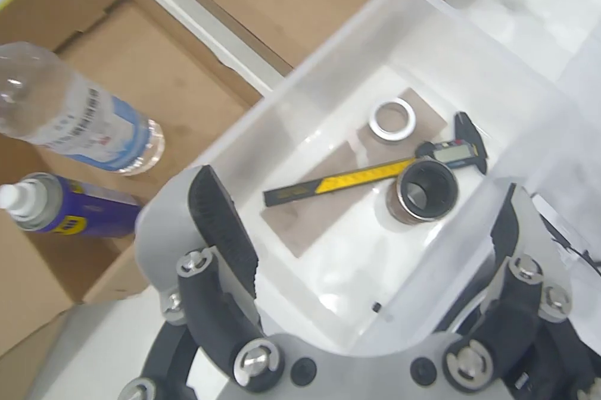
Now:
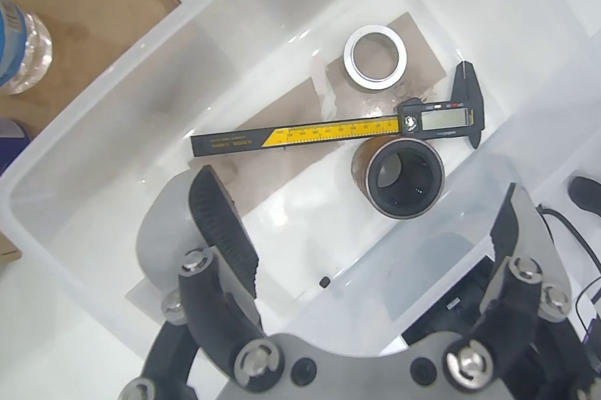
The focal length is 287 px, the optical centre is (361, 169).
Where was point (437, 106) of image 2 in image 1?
[445, 145]
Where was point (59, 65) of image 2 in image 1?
[169, 152]
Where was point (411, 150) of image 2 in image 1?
[429, 168]
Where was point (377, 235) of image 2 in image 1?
[416, 259]
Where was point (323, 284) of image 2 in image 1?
[375, 309]
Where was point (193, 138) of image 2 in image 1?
[264, 193]
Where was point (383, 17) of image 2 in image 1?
[393, 92]
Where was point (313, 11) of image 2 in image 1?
[343, 95]
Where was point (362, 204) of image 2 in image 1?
[400, 233]
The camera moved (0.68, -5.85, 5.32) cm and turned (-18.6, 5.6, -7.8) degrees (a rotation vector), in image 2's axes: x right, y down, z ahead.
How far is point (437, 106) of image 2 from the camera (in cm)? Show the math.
Same point in image 1: (445, 145)
Lens distortion: small
Corrected for the turn = (445, 145) rotated by (18.6, -5.6, 7.8) degrees = (430, 58)
Parallax in y = 58 − 106 = -48 px
Pixels from centre = 58 − 169 = -111 px
Depth = (focal length × move down − pixels from centre × move ahead) / parallax = (287 × (-5.85) − (-111) × 5.32) / (-48) = (-1678.95 − (-590.52)) / (-48) = -1088.43 / (-48) = 22.7 cm
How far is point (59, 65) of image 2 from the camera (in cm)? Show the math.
Same point in image 1: (169, 152)
Lens distortion: too large to triangulate
Depth ≈ 19.9 cm
